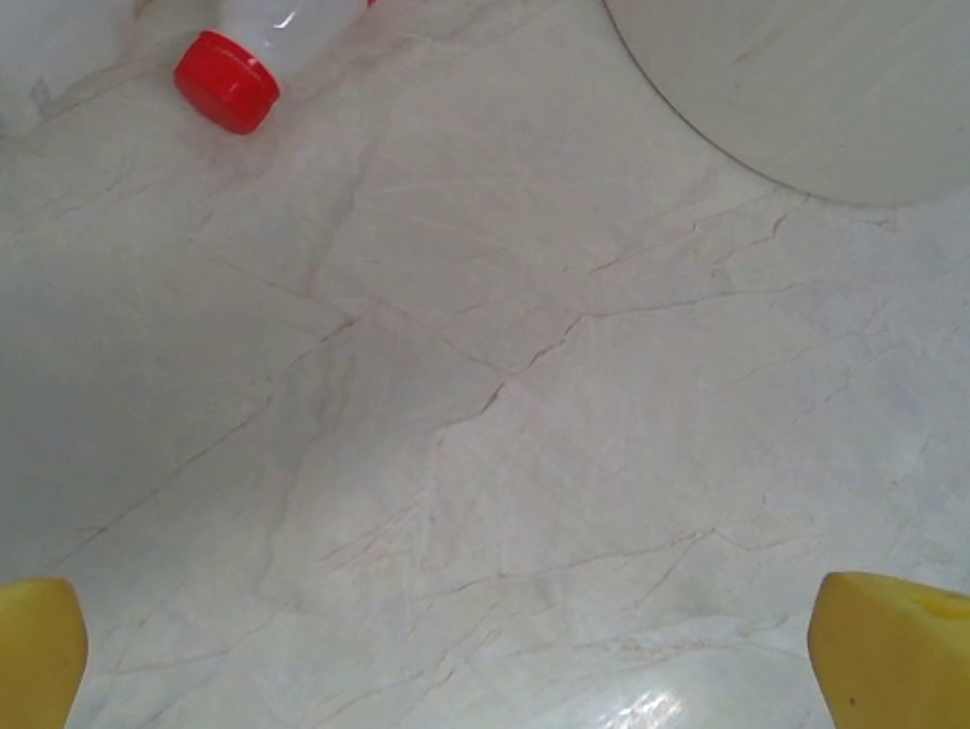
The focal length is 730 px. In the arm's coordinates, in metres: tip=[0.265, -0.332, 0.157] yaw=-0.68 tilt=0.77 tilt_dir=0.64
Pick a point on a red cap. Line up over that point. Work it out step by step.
Red cap: at (222, 80)
Going straight down, the gripper lands at: (340, 582)
Error right in the image ~ -0.044 m
Error up in the image ~ 0.146 m
Image right, in the arm's axes = (cos(yaw), sin(yaw)) = (cos(-0.68), sin(-0.68)) = (0.778, -0.629)
Image up, in the arm's axes = (-sin(yaw), cos(yaw)) = (0.629, 0.778)
Move = error right * image right + error up * image up = -0.044 * (0.778, -0.629) + 0.146 * (0.629, 0.778) = (0.058, 0.141) m
New position = tip + move = (0.265, -0.332) + (0.058, 0.141) = (0.323, -0.191) m
Length of the move = sqrt(0.058**2 + 0.141**2) = 0.152 m
Lined up before the move (within 0.02 m)? 0.152 >= 0.02, so no
